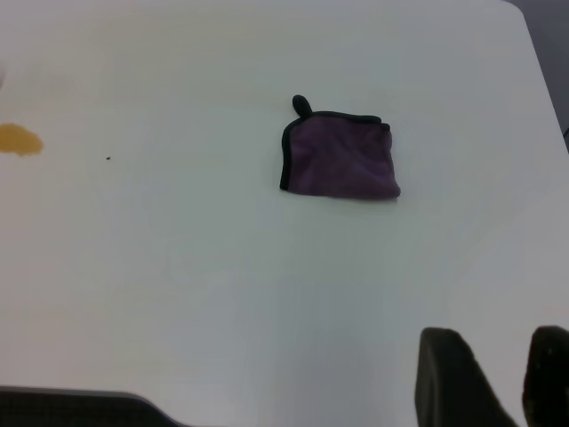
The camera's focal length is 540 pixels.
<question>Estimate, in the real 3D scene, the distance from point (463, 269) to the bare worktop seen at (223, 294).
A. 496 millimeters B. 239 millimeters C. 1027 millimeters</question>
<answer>B.</answer>
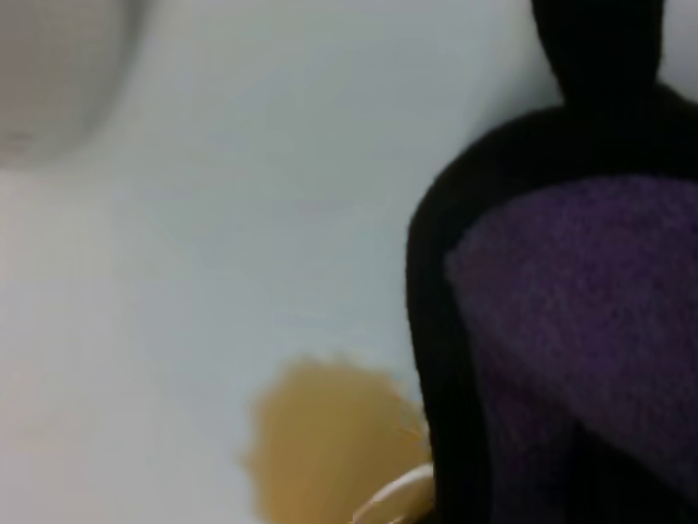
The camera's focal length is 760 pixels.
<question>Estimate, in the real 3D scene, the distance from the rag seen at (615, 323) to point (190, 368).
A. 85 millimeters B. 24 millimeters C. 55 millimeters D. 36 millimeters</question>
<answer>A.</answer>
